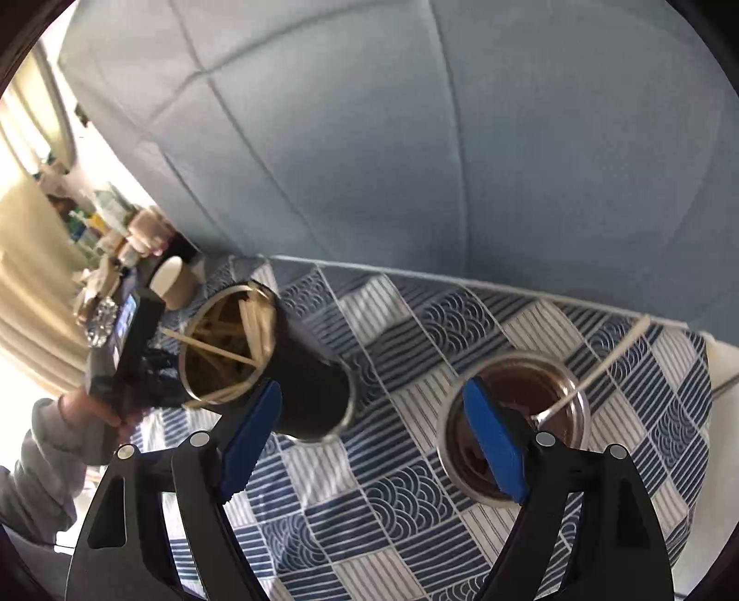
Between the surface at 218,244 and the surface at 364,384, the distance is 41.3 cm.
From the viewpoint of this photo, the surface at 364,384 is 31.4 cm away.
From the lens, the surface at 396,520 is about 22.4 cm away.
The surface at 218,244 sits 50.4 cm from the camera.
The surface at 562,207 lies at roughly 18.0 cm from the camera.
The surface at 568,119 has a depth from the camera of 11.8 cm.
Depth comparison of the surface at 598,209 and the surface at 387,497: the farther is the surface at 387,497.
The Euclidean distance from the surface at 387,497 to the surface at 562,207 measures 31.1 cm.
